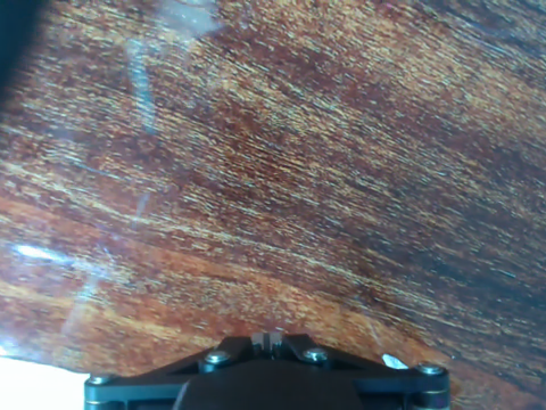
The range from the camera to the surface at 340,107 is 0.25 meters.
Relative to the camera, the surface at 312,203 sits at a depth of 0.27 meters.
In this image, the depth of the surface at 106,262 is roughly 0.27 meters.
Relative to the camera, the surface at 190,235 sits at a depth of 0.27 meters.
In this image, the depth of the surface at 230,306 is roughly 0.29 meters.
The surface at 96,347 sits 0.29 meters from the camera.
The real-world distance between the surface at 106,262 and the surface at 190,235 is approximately 0.05 meters.
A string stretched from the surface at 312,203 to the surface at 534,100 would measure 0.12 meters.
